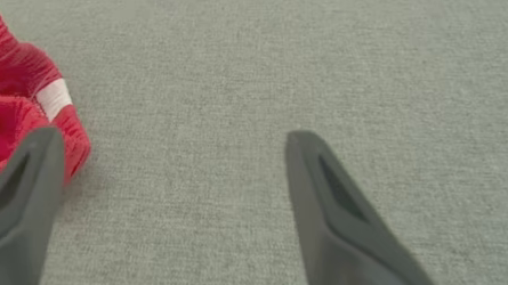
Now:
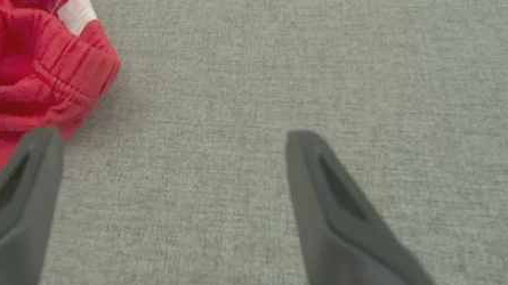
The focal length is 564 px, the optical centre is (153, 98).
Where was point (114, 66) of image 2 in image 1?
[85, 147]
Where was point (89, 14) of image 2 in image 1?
[65, 98]
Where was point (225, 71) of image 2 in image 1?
[184, 150]
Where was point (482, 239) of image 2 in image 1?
out of view
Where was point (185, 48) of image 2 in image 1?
[149, 128]
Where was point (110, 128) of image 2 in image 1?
[79, 204]
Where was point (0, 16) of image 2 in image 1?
out of view
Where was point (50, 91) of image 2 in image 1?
hidden
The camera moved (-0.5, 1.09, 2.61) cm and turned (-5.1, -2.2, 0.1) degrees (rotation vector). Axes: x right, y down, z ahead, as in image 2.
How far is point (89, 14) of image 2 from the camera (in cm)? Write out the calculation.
In image 1: (65, 98)
Lens distortion: small
Corrected for the turn = (65, 98) rotated by (5.1, 2.2, -0.1) degrees = (87, 48)
Shift in y = 48 - 14 = 34 px
Pixels from centre = 48 - 98 = -50 px
Depth = (focal length * move down - pixels from centre * move ahead) / shift = (564 * 1.09 - (-50) * 2.61) / 34 = (614.76 - (-130.5)) / 34 = 745.26 / 34 = 21.9 cm
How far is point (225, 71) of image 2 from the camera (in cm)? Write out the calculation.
In image 1: (184, 150)
Lens distortion: small
Corrected for the turn = (184, 150) rotated by (5.1, 2.2, -0.1) degrees = (206, 100)
Shift in y = 100 - 71 = 29 px
Pixels from centre = 100 - 98 = 2 px
Depth = (focal length * move down - pixels from centre * move ahead) / shift = (564 * 1.09 - 2 * 2.61) / 29 = (614.76 - 5.22) / 29 = 609.54 / 29 = 21.0 cm
